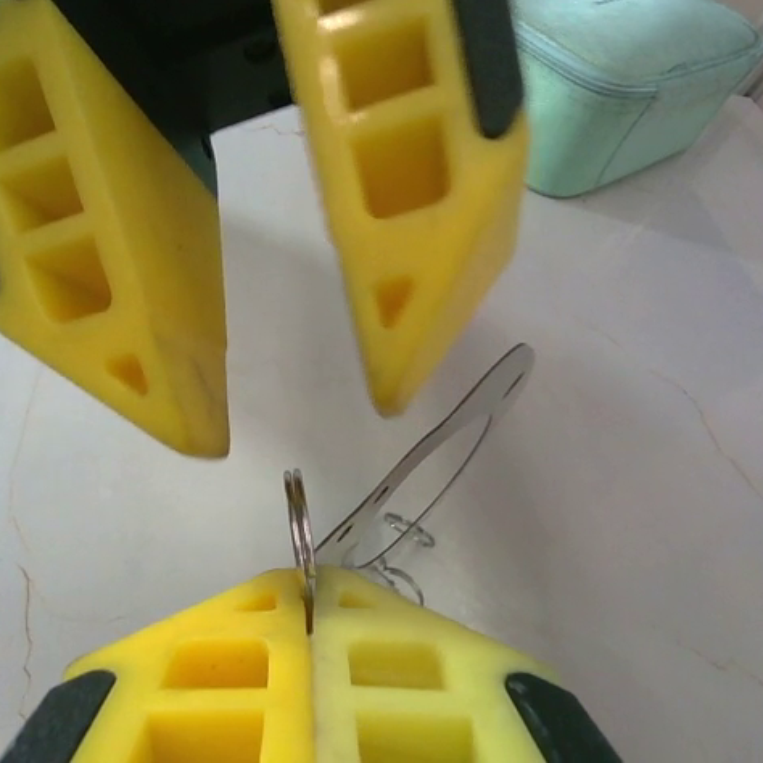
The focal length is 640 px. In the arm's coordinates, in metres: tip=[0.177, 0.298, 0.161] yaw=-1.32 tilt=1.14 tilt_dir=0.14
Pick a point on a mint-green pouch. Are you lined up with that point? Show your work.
Mint-green pouch: at (628, 71)
Spot straight below the gripper: (202, 744)
Offset right in the picture: about 0.220 m
Offset up in the picture: about 0.369 m
Picture right, in the arm's axes = (cos(yaw), sin(yaw)) = (cos(-1.32), sin(-1.32)) = (0.248, -0.969)
Picture up, in the arm's axes = (-sin(yaw), cos(yaw)) = (0.969, 0.248)
Move = offset right * picture right + offset up * picture up = 0.220 * (0.248, -0.969) + 0.369 * (0.969, 0.248) = (0.412, -0.122) m
Target = tip + move = (0.177, 0.298) + (0.412, -0.122) = (0.589, 0.176) m
Length of the move = sqrt(0.412^2 + (-0.122)^2) = 0.430 m
Lined up (within 0.02 m)? 0.430 >= 0.02, so no
